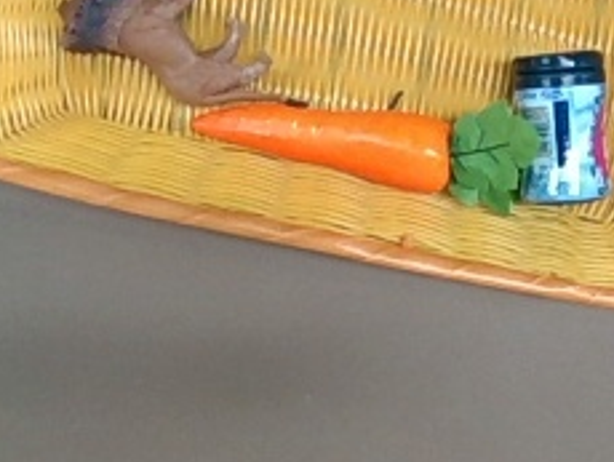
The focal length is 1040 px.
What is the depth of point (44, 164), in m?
0.526
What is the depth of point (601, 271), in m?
0.556
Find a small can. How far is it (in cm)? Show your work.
Location: (559, 86)
Edges: (557, 55), (565, 204)
Size in pixels = sqrt((565 - 557)**2 + (204 - 55)**2) = 149 px
Real size ~ 7.8 cm
Depth = focal length * real size / size in pixels = 1040 * 7.8 / 149 = 54.4 cm
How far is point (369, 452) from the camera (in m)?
0.610
